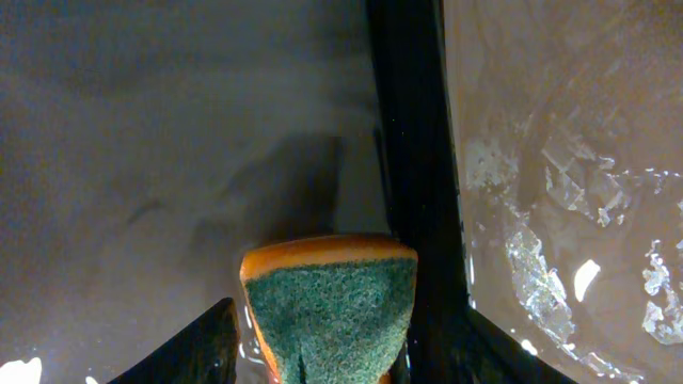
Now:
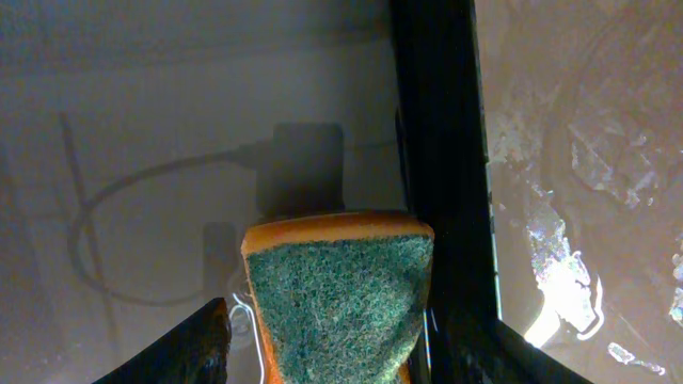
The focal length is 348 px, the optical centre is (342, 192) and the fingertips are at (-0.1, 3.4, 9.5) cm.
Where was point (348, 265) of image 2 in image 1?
[338, 286]
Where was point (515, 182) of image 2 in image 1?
[494, 204]
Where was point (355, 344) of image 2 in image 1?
[345, 359]
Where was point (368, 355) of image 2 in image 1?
[357, 370]
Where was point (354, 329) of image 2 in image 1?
[344, 345]
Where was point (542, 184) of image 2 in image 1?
[519, 205]
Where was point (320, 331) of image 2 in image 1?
[314, 346]
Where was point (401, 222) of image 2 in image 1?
[387, 246]
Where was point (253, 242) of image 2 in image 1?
[251, 267]
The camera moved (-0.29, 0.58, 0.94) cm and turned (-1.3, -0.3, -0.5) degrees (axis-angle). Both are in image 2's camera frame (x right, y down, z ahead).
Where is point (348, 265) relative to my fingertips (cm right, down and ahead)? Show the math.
Same point in image 1: (338, 286)
Lens distortion: small
Without the rotation = (338, 286) rotated by (1.3, 0.3, 0.5) degrees = (339, 278)
Parallax in y = 278 − 265 = 13 px
Pixels from centre = 278 − 192 = 86 px
Depth = (focal length × move down − pixels from centre × move ahead) ÷ parallax = (348 × 0.58 − 86 × 0.94) ÷ 13 = (201.84 − 80.84) ÷ 13 = 121 ÷ 13 = 9.3 cm
Right of the camera = (x − centre x) × depth ÷ focal length = (348 − 342) × 9.3 ÷ 348 = 0.2 cm
Down from the camera = (y − centre y) × depth ÷ focal length = (265 − 192) × 9.3 ÷ 348 = 2.0 cm
From the fingertips = (right, down, depth) − fingertips = (0.2, 2.0, 9.3) − (-0.1, 3.4, 9.5) = (0.3, -1.4, -0.2) cm
If I closed now, would that point be between the fingertips? maybe
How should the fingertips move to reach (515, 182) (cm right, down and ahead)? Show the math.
Same point in image 1: (494, 204)
Lens distortion: small
Without the rotation = (494, 204) rotated by (1.3, 0.3, 0.5) degrees = (496, 197)
Parallax in x = 496 − 515 = -19 px
Pixels from centre = 496 − 342 = 154 px
Depth = (focal length × move right − pixels from centre × move ahead) ÷ parallax = (348 × (-0.29) − 154 × 0.94) ÷ (-19) = (-100.92 − 144.76) ÷ (-19) = -245.68 ÷ (-19) = 12.9 cm
Right of the camera = (x − centre x) × depth ÷ focal length = (515 − 342) × 12.9 ÷ 348 = 6.4 cm
Down from the camera = (y − centre y) × depth ÷ focal length = (182 − 192) × 12.9 ÷ 348 = -0.4 cm
From the fingertips = (right, down, depth) − fingertips = (6.4, -0.4, 12.9) − (-0.1, 3.4, 9.5) = (6.5, -3.8, 3.4) cm
If I closed now, would that point be between the fingertips? no
